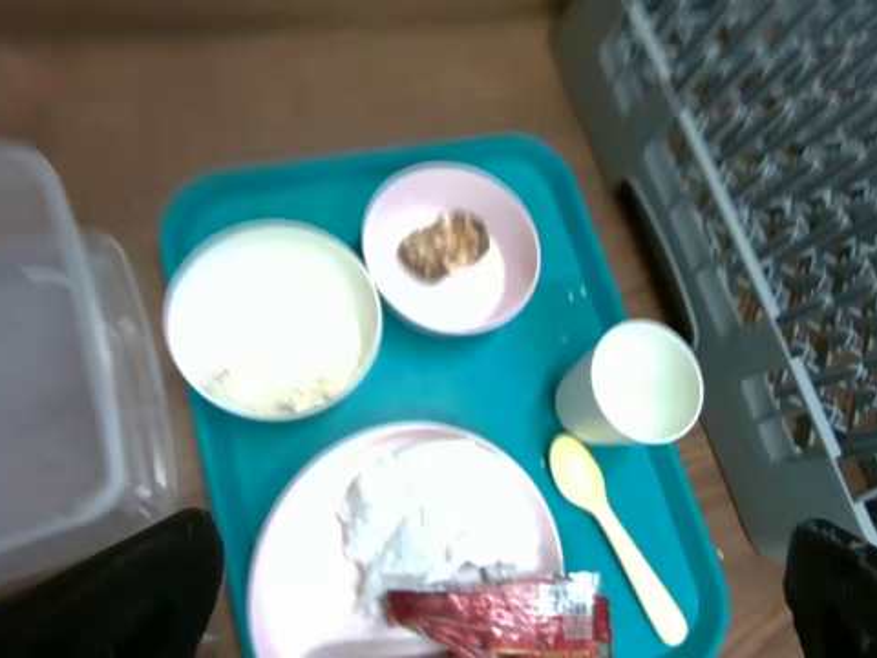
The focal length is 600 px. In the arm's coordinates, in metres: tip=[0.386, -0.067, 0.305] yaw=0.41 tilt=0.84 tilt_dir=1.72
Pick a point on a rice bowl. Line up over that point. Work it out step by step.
Rice bowl: pixel (271, 318)
Where the gripper would land: (367, 545)
Error right in the picture ≈ -0.074 m
Error up in the picture ≈ 0.137 m
Picture right, in the arm's axes = (cos(yaw), sin(yaw)) = (cos(0.41), sin(0.41)) = (0.917, 0.399)
Picture up, in the arm's axes = (-sin(yaw), cos(yaw)) = (-0.399, 0.917)
Move = error right × picture right + error up × picture up = -0.074 × (0.917, 0.399) + 0.137 × (-0.399, 0.917) = (-0.123, 0.096) m
Goal = tip + move = (0.386, -0.067) + (-0.123, 0.096) = (0.263, 0.029) m
Length of the move = √((-0.123)² + 0.096²) = 0.156 m
Already lined up (within 0.02 m)? 0.156 ≥ 0.02, so no
